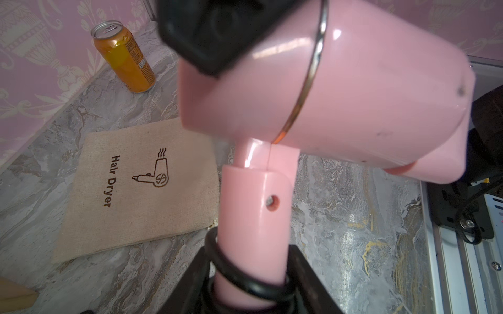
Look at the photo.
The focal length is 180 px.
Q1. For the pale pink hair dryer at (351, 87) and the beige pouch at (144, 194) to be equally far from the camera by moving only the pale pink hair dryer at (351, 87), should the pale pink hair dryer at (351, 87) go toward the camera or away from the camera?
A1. away from the camera

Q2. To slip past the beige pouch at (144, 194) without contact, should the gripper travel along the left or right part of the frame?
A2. right

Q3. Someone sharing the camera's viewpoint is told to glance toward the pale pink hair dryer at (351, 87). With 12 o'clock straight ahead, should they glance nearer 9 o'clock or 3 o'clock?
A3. 3 o'clock

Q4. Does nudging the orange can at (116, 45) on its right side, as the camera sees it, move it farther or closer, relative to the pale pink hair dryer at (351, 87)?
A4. farther

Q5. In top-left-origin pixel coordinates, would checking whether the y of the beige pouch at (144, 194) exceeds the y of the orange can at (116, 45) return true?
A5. yes

